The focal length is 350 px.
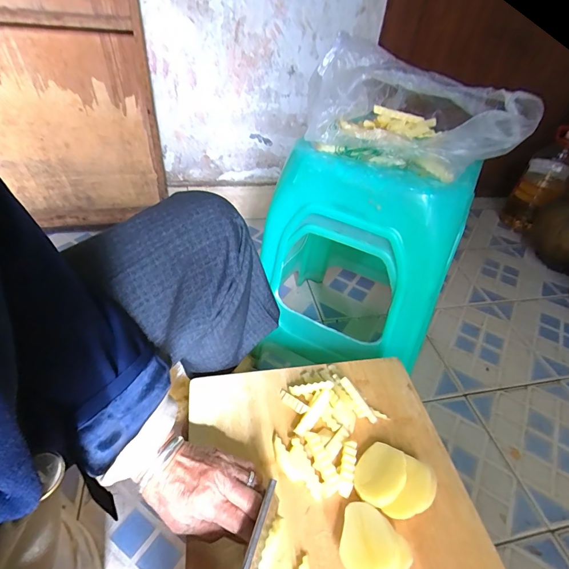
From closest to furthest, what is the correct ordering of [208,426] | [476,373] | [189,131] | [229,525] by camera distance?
[229,525] → [208,426] → [476,373] → [189,131]

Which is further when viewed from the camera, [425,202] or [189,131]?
[189,131]

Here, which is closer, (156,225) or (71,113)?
(156,225)

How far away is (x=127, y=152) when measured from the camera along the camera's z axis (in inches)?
37.22

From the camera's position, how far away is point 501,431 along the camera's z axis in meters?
0.69

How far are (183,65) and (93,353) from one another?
861 millimetres

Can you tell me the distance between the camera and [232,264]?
38.1 centimetres

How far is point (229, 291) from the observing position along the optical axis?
394mm

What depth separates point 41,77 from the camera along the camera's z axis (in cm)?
80.3

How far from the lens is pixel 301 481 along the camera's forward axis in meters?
0.37

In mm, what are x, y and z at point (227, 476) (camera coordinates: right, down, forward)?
(-52, 175, 318)

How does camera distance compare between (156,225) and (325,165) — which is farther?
(325,165)

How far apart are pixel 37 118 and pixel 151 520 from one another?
921 mm

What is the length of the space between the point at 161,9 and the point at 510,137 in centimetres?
80.8

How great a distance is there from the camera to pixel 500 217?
1.35 m

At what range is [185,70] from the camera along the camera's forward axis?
88.3cm

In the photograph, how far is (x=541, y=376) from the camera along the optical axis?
0.79 m

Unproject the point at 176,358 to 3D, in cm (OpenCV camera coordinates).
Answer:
(-12.8, 8.8, 41.4)

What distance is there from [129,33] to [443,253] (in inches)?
32.24

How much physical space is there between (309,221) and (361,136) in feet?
0.44

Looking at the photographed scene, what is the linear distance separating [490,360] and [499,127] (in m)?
0.59

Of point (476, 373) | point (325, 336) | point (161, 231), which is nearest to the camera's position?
point (161, 231)

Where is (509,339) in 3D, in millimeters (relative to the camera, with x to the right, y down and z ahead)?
(565, 138, 873)
